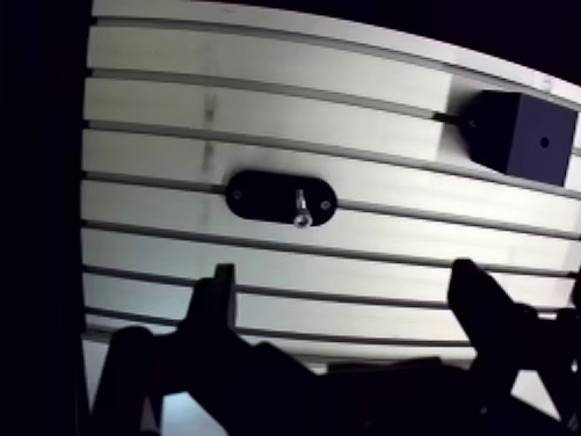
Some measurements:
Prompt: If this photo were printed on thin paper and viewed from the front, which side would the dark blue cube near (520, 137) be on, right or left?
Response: Right

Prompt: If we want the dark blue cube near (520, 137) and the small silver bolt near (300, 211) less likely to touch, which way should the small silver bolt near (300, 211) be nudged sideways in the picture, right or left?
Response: Left

